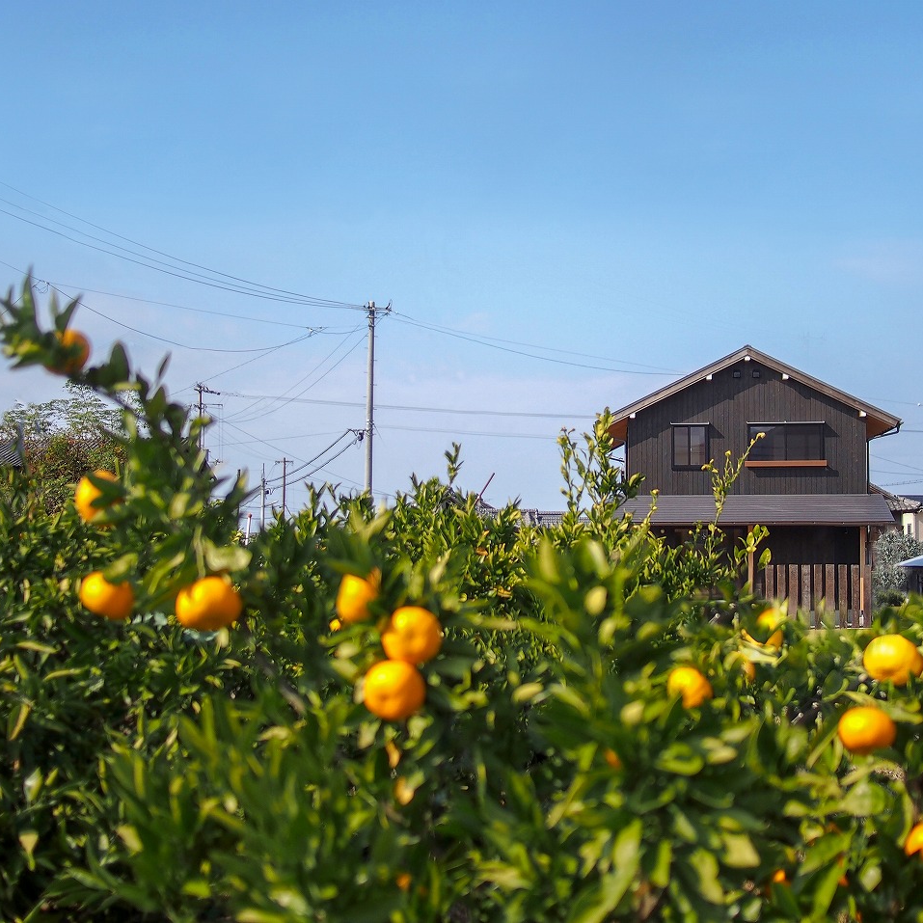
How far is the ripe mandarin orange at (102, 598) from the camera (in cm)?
170.4
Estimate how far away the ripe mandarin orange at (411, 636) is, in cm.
144.7
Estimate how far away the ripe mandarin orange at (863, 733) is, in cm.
156.2
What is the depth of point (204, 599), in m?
1.486
